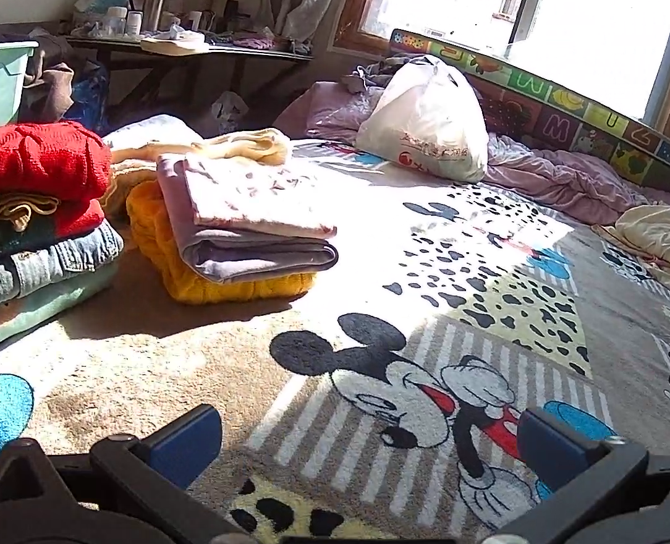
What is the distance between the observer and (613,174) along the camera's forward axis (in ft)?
4.815

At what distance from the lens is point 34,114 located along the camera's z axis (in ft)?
3.106

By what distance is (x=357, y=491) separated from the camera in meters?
0.310

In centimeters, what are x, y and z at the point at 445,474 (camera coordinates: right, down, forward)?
(8.8, 16.3, 33.9)

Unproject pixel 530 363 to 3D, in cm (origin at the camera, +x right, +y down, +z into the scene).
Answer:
(23.6, 11.0, 51.5)

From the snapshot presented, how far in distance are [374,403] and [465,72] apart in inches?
67.08

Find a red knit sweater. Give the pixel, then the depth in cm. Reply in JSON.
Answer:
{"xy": [16, 166], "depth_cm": 30.2}

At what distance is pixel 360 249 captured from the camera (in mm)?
693

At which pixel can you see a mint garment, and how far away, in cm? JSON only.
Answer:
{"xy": [28, 318], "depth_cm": 35.1}

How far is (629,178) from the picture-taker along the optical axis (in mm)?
1629

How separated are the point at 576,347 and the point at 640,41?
5.738 feet

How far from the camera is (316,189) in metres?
0.552

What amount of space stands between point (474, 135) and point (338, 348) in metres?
1.009

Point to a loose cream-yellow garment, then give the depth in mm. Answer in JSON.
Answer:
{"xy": [251, 144], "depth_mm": 615}

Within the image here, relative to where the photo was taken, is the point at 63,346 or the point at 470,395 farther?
the point at 470,395

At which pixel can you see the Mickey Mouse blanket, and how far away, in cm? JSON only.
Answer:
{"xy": [430, 302], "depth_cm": 58.9}

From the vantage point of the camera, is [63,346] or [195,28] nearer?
[63,346]

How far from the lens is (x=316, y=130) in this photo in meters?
1.409

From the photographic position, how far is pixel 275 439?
337 millimetres

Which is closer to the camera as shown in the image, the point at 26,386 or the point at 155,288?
the point at 26,386

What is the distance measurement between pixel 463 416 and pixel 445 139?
0.987 meters
